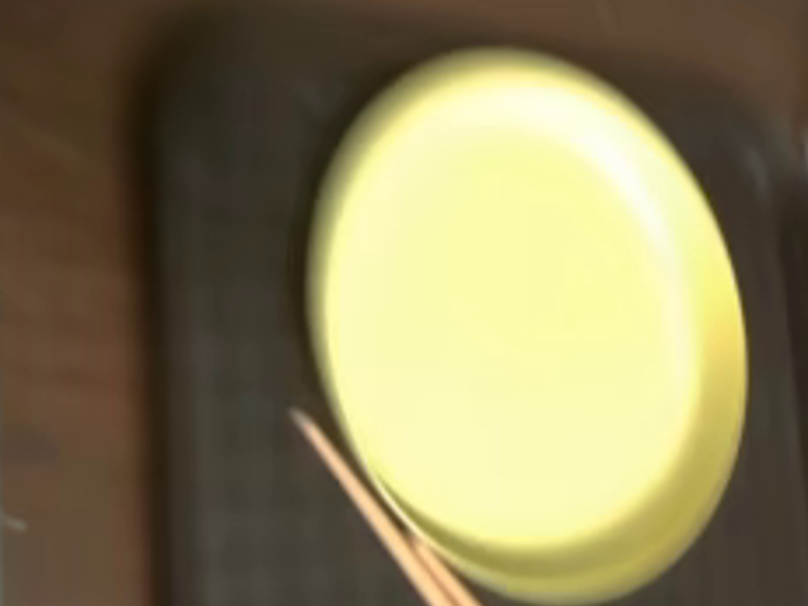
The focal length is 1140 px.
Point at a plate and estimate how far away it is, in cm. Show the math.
Location: (526, 288)
Edge pixels: (440, 62), (617, 593)
Span in the image = √((617 − 440)² + (593 − 62)²) = 560 px
True span ≈ 20.1 cm
Distance from the camera = focal length × true span ÷ span in the image = 1140 × 20.1 ÷ 560 = 40.9 cm
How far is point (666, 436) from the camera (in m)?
0.442
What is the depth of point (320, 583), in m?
0.360
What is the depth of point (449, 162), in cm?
39.7
